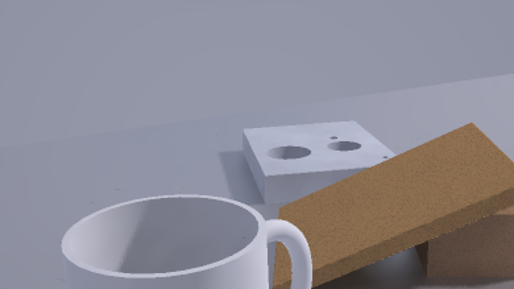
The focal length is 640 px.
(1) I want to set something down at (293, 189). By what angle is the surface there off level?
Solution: 90°.
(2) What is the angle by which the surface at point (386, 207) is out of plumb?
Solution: 65°.
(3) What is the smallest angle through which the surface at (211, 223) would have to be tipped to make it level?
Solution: 90°.
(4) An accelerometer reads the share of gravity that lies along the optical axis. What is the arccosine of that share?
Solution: 74°.
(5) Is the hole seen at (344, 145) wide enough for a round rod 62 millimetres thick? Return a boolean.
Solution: False
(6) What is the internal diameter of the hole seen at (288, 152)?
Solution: 42 millimetres.
